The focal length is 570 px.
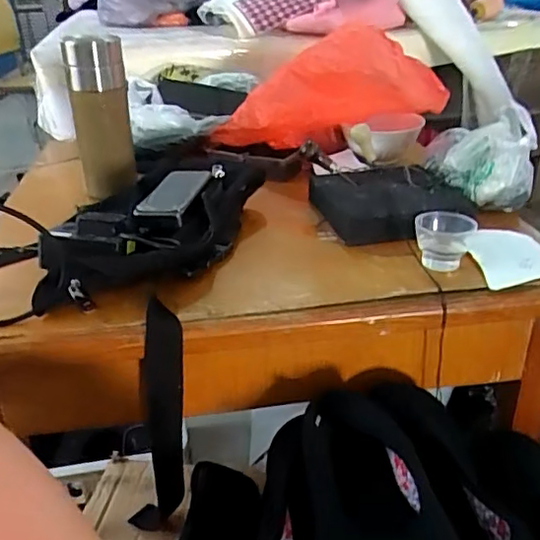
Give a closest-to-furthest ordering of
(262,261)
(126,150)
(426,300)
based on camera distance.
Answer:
(426,300), (262,261), (126,150)

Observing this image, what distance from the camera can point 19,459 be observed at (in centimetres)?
31.5

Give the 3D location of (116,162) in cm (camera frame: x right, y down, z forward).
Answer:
(-19.8, -13.9, 73.4)

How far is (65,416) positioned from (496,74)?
97.6 cm

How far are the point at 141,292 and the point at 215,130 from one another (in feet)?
1.272

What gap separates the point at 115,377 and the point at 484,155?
1.581ft

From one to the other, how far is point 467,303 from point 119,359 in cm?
31.0

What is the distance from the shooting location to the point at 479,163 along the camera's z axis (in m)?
0.643

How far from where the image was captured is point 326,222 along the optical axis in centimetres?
63.7

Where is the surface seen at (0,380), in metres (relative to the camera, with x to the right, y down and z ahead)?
(-0.228, 0.094, 0.481)

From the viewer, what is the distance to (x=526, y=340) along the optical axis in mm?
551

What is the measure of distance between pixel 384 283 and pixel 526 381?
0.196 meters

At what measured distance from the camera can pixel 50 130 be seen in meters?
0.993

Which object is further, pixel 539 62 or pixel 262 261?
pixel 539 62

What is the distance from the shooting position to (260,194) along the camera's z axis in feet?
2.339

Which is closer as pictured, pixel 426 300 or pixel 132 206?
pixel 426 300

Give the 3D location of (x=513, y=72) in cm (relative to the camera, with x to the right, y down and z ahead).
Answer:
(46.9, -38.0, 109.2)

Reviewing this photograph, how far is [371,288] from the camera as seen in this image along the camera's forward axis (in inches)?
20.28

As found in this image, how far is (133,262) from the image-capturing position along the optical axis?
0.504 metres

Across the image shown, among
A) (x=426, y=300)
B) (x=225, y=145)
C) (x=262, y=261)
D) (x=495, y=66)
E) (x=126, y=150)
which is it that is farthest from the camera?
(x=495, y=66)

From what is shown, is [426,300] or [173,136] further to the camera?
[173,136]

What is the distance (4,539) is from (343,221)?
0.426 m

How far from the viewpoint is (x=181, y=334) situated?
1.567 ft
